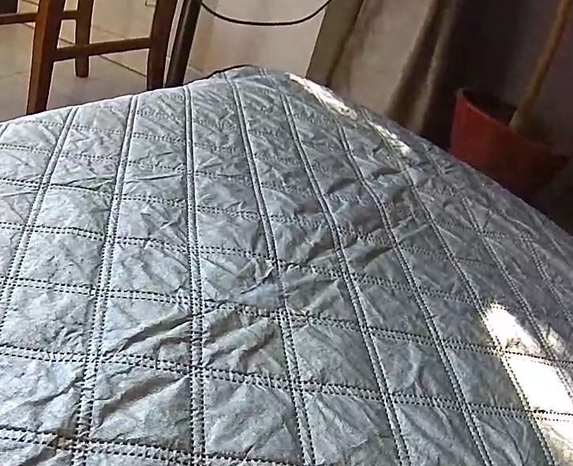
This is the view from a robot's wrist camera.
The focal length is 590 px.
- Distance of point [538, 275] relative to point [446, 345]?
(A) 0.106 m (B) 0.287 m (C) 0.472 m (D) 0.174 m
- (D)
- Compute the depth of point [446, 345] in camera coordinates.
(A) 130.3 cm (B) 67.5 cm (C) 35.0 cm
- (C)
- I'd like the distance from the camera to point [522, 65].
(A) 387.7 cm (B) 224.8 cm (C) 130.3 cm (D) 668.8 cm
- (C)
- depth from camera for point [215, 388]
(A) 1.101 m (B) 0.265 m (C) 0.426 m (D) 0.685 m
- (B)
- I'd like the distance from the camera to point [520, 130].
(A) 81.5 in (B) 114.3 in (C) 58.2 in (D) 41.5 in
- (D)
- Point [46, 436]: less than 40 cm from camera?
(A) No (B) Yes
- (B)
